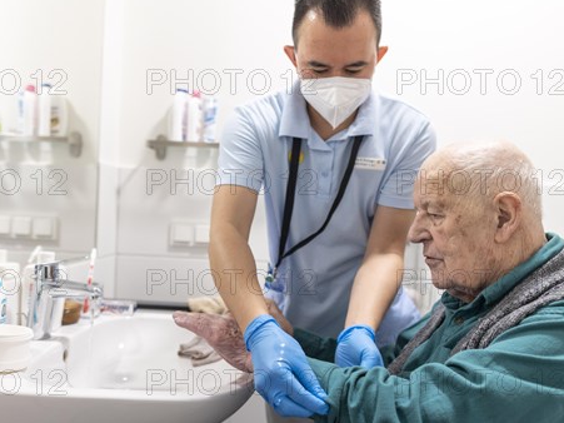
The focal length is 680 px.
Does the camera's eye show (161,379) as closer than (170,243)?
Yes

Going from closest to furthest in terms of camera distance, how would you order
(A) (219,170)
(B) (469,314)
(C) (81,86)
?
(B) (469,314) → (A) (219,170) → (C) (81,86)

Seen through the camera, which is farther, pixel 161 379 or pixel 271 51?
pixel 271 51

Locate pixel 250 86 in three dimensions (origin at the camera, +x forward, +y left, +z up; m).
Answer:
(2.32, 0.11, 0.43)

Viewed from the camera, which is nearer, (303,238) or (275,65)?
(303,238)

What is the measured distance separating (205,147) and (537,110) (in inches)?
44.2

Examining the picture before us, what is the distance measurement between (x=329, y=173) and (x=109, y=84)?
1.04 meters

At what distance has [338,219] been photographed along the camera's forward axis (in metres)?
1.48

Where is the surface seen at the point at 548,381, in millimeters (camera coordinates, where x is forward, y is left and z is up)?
(898, -352, -224)

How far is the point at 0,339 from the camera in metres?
1.21

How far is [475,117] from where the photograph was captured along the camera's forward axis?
2.30m

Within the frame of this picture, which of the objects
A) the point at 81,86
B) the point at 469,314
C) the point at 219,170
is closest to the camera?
the point at 469,314

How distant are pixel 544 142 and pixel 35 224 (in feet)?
5.41

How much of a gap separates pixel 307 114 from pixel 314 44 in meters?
0.21

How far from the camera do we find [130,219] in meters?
2.32

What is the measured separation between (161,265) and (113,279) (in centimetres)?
18

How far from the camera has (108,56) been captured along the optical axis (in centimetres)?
217

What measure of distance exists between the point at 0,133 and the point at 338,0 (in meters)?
0.98

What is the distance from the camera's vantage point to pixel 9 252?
1.71m

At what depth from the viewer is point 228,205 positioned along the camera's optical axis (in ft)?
4.56

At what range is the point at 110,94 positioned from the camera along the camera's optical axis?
221 centimetres

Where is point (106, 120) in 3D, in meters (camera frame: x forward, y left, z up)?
(2.18, 0.57, 0.29)

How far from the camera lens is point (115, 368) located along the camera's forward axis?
1721 mm
